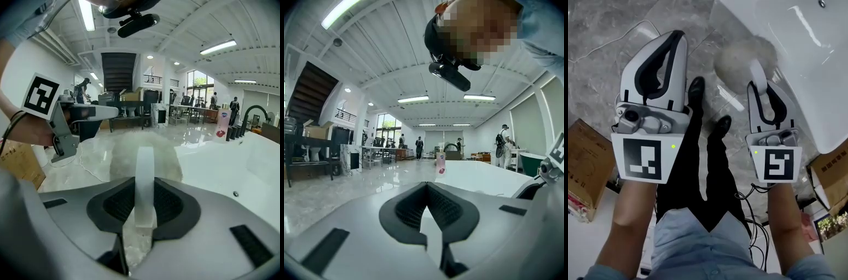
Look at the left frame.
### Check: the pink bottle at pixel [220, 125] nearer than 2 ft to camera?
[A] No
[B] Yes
[B]

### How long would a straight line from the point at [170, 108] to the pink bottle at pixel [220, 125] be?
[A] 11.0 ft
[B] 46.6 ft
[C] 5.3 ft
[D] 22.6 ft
[A]

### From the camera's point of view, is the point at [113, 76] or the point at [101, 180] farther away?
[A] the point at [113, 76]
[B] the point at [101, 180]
[A]

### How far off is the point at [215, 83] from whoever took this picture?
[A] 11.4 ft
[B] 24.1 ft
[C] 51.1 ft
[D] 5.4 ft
[A]

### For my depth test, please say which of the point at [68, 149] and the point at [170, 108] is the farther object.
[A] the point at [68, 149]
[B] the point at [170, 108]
[B]

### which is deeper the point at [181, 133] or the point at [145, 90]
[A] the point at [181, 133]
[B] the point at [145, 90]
[B]

